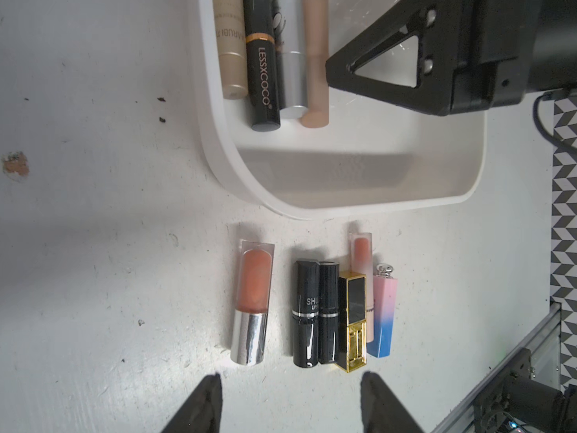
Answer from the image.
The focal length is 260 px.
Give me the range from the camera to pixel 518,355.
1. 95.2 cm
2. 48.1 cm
2
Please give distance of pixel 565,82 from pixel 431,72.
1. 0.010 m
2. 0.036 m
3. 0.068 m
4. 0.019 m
3
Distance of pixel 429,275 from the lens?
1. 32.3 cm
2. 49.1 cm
1
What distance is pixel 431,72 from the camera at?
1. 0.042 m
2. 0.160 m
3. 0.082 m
2
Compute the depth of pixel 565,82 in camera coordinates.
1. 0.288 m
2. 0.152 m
2
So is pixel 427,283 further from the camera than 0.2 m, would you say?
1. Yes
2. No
1
